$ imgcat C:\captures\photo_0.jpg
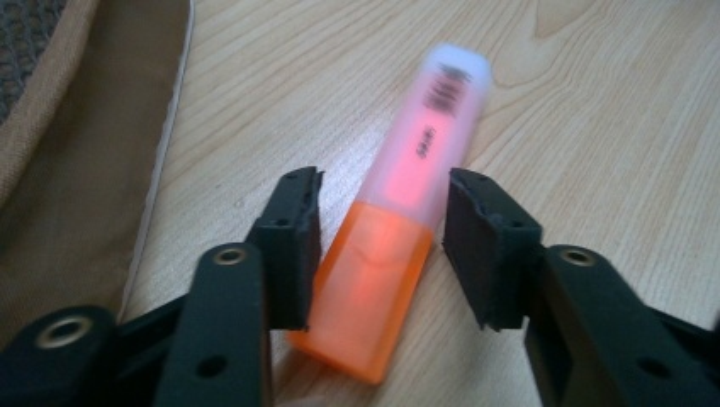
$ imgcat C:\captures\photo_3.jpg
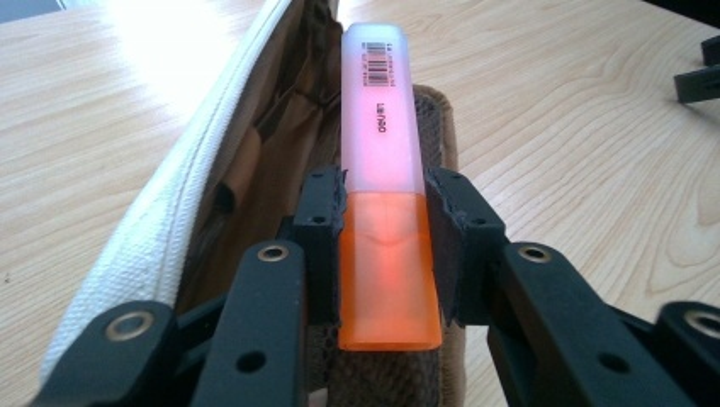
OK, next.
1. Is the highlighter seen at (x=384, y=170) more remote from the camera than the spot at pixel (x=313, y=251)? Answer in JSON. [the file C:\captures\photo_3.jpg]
{"value": true}
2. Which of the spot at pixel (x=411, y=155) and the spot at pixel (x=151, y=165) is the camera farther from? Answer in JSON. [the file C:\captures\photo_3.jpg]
{"value": "spot at pixel (x=151, y=165)"}
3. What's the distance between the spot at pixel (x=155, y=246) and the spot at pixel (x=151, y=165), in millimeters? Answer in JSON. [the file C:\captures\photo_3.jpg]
{"value_mm": 174}
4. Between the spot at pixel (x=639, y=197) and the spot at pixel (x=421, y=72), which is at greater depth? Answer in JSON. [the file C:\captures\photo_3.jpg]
{"value": "spot at pixel (x=421, y=72)"}
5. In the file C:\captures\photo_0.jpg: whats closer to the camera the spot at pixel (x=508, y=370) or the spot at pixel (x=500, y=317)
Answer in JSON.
{"value": "spot at pixel (x=500, y=317)"}
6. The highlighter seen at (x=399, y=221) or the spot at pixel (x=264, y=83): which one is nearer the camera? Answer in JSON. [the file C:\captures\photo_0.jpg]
{"value": "highlighter seen at (x=399, y=221)"}
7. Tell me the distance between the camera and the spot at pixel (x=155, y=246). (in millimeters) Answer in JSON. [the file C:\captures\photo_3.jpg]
{"value_mm": 90}
